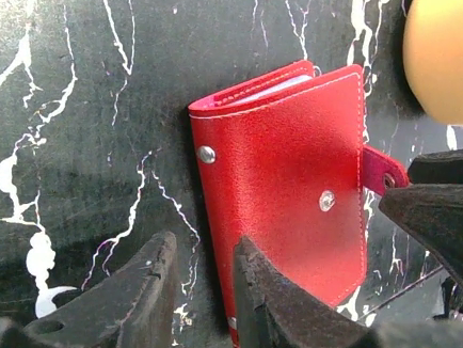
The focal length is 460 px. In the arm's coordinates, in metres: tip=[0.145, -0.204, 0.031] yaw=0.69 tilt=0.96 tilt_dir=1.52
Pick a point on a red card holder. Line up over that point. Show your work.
Red card holder: at (288, 165)
Going straight down, the gripper lands at: (164, 230)
Error right in the picture: about 0.041 m
Error up in the picture: about 0.021 m
Picture right, in the arm's axes = (cos(yaw), sin(yaw)) = (cos(0.69), sin(0.69)) = (0.771, 0.637)
Picture up, in the arm's axes = (-sin(yaw), cos(yaw)) = (-0.637, 0.771)
Move = error right * picture right + error up * picture up = 0.041 * (0.771, 0.637) + 0.021 * (-0.637, 0.771) = (0.018, 0.042) m
Goal = tip + move = (0.145, -0.204) + (0.018, 0.042) = (0.163, -0.162) m
Length of the move = sqrt(0.018^2 + 0.042^2) = 0.046 m
Lined up to begin with (within 0.02 m)? 0.046 >= 0.02, so no
